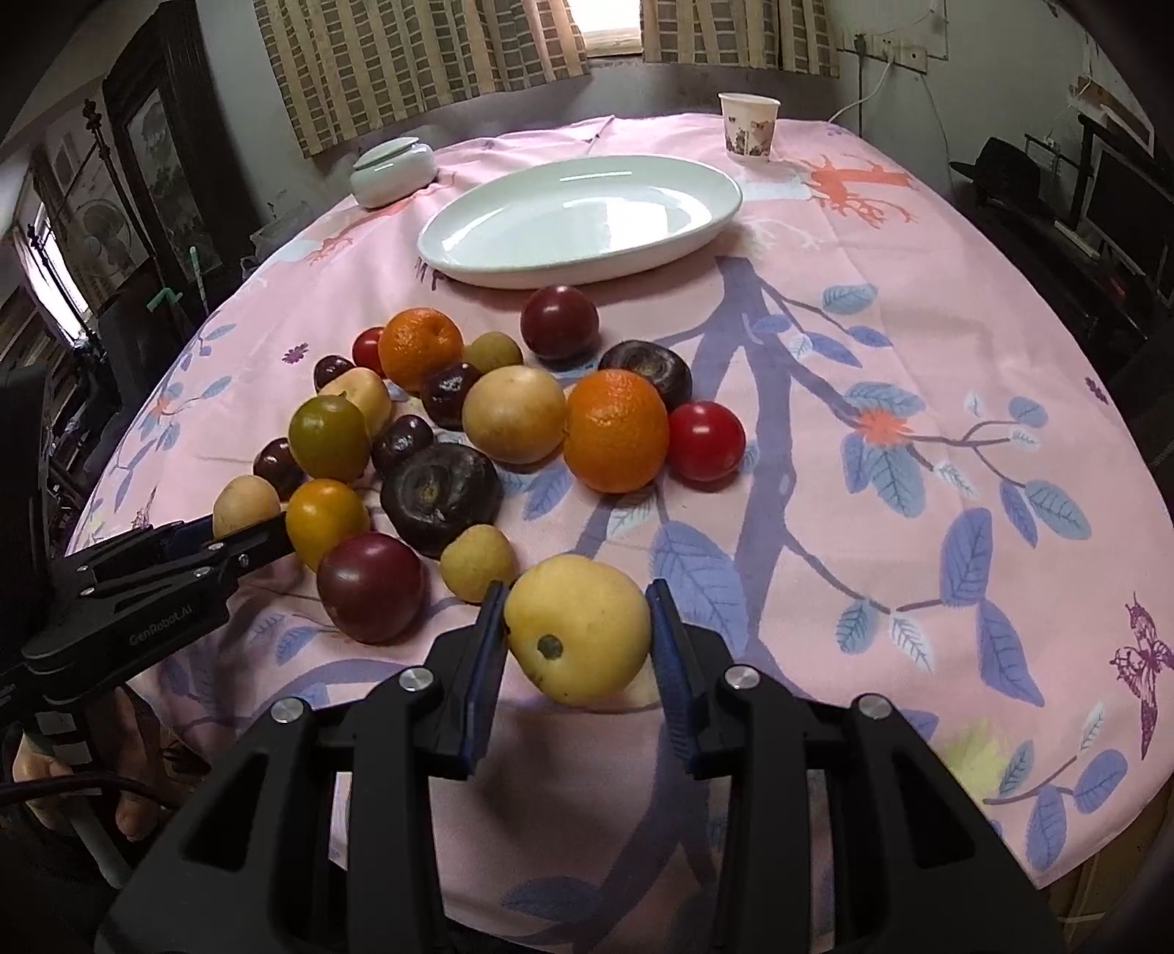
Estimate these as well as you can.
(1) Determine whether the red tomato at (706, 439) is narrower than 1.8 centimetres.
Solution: No.
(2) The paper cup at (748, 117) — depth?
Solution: About 35.8 centimetres from the camera.
